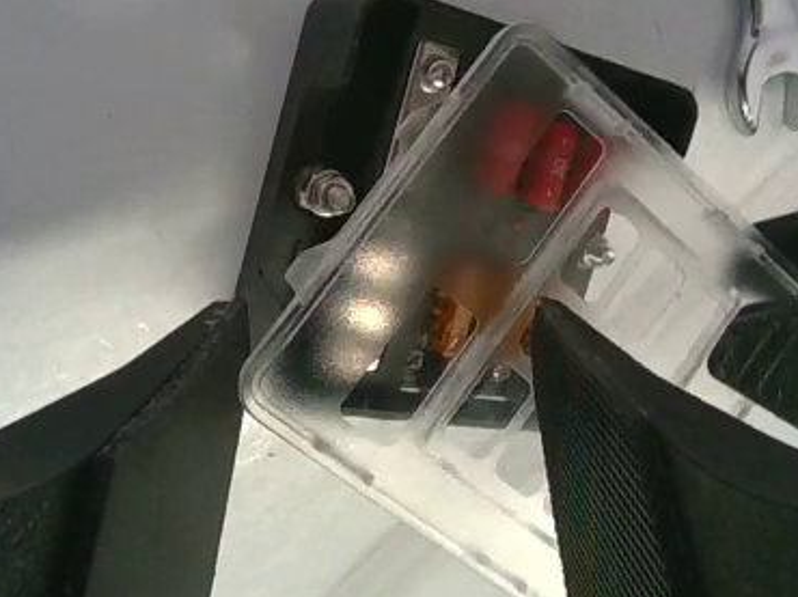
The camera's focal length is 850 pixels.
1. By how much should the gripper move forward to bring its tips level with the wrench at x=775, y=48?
about 106 mm
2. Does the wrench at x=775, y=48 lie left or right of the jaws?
right
